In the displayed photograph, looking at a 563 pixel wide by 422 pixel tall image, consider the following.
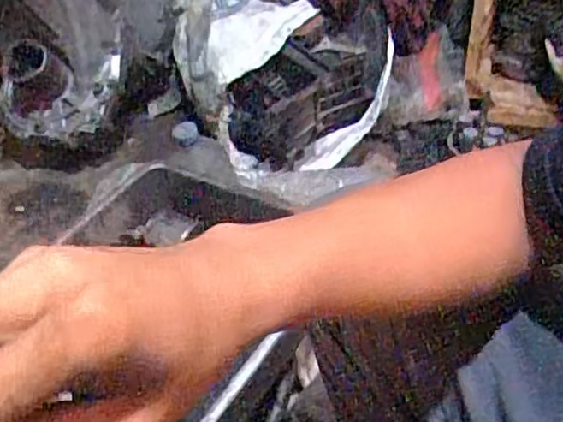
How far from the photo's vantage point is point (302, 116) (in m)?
1.203

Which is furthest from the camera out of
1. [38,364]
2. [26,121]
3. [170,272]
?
[26,121]

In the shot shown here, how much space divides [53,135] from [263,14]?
1.447 feet

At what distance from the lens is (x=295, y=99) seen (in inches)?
45.86

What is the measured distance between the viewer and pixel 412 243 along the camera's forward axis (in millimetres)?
361

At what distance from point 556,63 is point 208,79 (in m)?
0.643

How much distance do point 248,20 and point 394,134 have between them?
0.383 m

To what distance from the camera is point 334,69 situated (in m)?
1.192

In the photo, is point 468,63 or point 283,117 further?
point 468,63

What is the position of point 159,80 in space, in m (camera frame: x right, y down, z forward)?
(-0.240, -0.259, 1.290)

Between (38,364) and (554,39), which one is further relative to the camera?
(554,39)

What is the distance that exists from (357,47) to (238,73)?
243 millimetres

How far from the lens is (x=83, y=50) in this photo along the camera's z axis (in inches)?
45.69

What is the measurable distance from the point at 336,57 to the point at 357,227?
909mm

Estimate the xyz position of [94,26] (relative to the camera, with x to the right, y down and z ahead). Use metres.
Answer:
(-0.330, -0.327, 1.157)

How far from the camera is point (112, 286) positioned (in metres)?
0.218

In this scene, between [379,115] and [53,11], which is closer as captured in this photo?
[53,11]

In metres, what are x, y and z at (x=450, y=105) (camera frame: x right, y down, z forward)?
(0.357, -0.222, 1.356)

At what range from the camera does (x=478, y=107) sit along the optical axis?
129.3 centimetres

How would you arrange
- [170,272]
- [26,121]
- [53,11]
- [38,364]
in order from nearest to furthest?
[38,364] < [170,272] < [53,11] < [26,121]

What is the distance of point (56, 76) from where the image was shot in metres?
1.128

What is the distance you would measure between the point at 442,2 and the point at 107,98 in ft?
2.394

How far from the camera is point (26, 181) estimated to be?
124.8 centimetres
